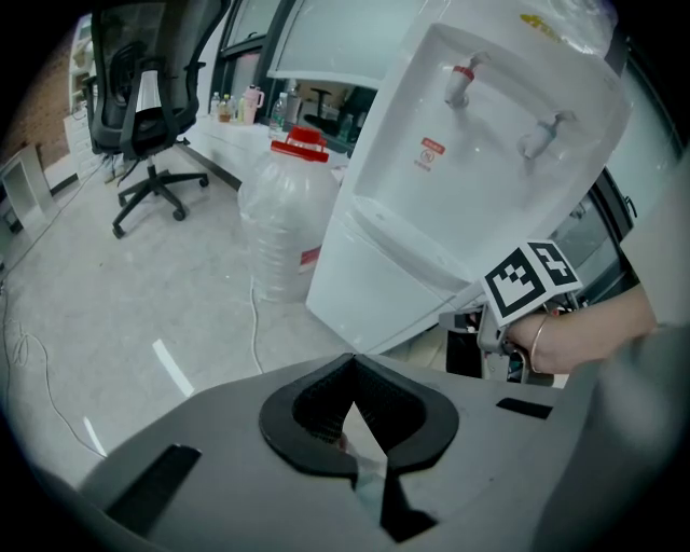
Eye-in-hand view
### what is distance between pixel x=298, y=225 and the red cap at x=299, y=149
6.1 inches

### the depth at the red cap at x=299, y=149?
9.4 inches

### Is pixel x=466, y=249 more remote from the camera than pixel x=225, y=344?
No

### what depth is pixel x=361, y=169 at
8.9 inches

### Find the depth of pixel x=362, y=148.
8.1 inches

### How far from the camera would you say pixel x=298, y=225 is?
13.5 inches

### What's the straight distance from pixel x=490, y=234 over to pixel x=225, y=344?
26.9 inches

